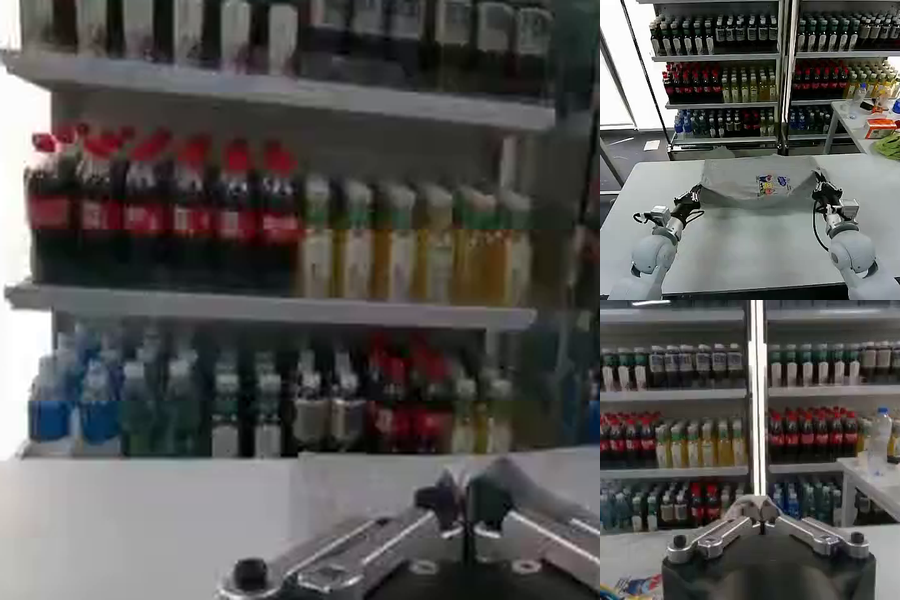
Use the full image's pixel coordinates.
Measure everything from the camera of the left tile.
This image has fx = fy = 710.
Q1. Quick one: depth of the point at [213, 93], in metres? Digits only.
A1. 1.172

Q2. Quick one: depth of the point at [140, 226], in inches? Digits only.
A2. 47.0

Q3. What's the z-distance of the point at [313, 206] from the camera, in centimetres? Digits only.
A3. 121.1

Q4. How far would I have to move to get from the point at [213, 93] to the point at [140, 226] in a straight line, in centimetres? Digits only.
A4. 24.2

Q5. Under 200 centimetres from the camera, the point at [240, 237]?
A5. Yes

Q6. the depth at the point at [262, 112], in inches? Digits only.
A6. 58.9

